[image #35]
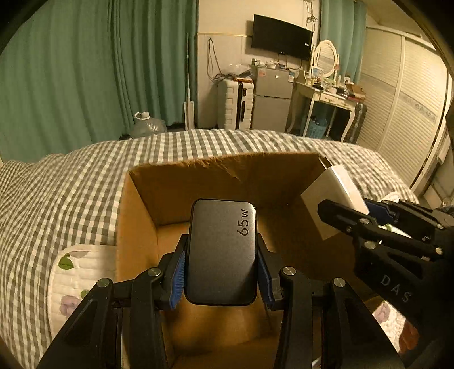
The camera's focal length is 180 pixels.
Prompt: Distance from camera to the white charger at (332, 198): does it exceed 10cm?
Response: yes

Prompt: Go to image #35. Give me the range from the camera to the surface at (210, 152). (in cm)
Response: The surface at (210, 152) sits about 32.0cm away.

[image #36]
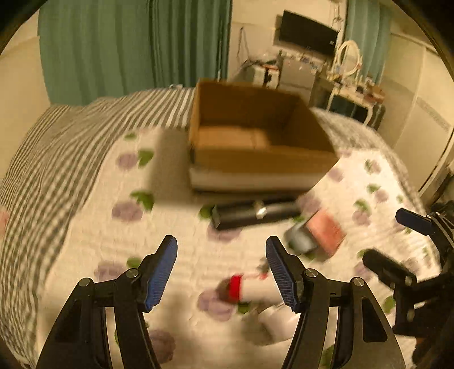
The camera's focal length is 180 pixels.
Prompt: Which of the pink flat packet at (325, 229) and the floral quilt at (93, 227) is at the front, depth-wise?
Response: Looks like the floral quilt.

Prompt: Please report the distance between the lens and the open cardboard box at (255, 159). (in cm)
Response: Estimated at 20.2cm.

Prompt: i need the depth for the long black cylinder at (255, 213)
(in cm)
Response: Roughly 25.2cm.

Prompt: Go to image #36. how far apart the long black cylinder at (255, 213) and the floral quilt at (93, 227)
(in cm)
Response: approx 23.5cm

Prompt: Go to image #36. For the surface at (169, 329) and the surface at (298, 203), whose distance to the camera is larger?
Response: It's the surface at (298, 203).

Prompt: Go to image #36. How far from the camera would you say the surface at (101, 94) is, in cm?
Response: It's 90.4cm away.

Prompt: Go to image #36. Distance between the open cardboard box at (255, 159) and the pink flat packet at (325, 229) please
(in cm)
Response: ~16.0cm

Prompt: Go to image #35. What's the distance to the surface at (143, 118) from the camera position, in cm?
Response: About 120.6cm from the camera.

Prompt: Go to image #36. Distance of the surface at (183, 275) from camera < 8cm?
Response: no

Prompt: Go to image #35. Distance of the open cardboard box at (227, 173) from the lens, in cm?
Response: The open cardboard box at (227, 173) sits about 17.6cm away.

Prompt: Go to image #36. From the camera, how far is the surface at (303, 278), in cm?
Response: Estimated at 7.1cm.

